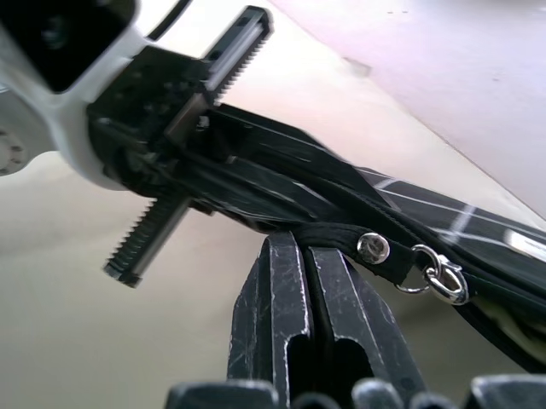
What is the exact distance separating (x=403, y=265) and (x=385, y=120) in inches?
7.24

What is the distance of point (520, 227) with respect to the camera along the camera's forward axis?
0.120 meters

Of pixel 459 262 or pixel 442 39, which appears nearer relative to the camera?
pixel 459 262

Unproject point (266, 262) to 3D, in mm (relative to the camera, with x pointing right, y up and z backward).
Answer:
(0, -13, -75)

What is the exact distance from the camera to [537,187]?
0.199 m

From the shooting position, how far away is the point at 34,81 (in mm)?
109

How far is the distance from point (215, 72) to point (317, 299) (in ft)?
0.291

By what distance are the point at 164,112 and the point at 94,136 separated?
29mm

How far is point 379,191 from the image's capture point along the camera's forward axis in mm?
107

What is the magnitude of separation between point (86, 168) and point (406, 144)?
0.197 meters

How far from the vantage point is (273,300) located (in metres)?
0.065

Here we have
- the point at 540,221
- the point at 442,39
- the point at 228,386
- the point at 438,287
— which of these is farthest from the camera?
the point at 442,39

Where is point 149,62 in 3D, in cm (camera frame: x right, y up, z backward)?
(-4.2, 5.1, -12.0)

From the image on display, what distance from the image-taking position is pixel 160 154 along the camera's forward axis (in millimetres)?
113

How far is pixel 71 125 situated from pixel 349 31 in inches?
11.37

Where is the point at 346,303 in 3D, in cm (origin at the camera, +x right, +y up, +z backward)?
(1.5, -1.9, -6.5)

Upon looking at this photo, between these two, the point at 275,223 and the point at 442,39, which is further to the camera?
the point at 442,39

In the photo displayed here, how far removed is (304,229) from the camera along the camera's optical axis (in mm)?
93

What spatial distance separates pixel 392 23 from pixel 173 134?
296mm

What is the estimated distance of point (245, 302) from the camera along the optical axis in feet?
0.221

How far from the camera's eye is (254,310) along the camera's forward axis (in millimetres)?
64

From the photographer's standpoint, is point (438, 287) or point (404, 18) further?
point (404, 18)

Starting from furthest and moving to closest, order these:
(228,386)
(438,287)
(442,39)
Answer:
(442,39) > (438,287) > (228,386)
